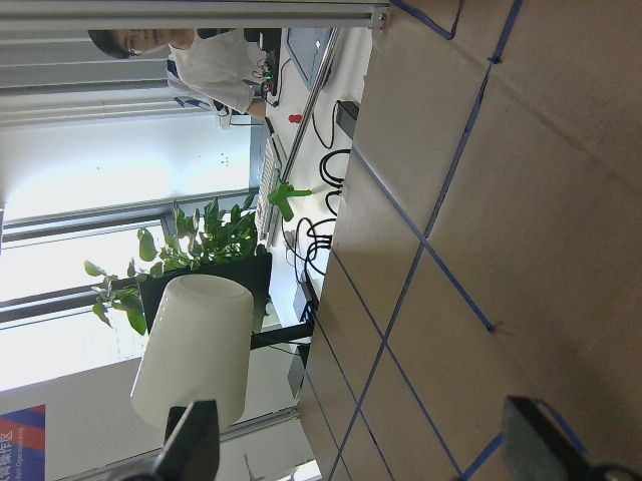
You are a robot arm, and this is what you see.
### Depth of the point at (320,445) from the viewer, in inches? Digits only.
51.5

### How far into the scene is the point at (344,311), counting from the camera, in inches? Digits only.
37.7

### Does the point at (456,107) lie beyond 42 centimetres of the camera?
yes

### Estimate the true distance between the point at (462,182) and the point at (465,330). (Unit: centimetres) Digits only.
18.9

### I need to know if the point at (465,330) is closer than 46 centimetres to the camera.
no

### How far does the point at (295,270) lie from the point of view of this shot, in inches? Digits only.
55.1

